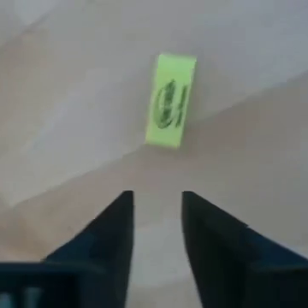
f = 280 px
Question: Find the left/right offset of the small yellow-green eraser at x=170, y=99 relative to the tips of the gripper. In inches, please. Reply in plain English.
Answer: About 0.4 inches to the right, I think.

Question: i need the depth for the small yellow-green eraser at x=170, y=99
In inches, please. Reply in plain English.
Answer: I'd say 6.4 inches.

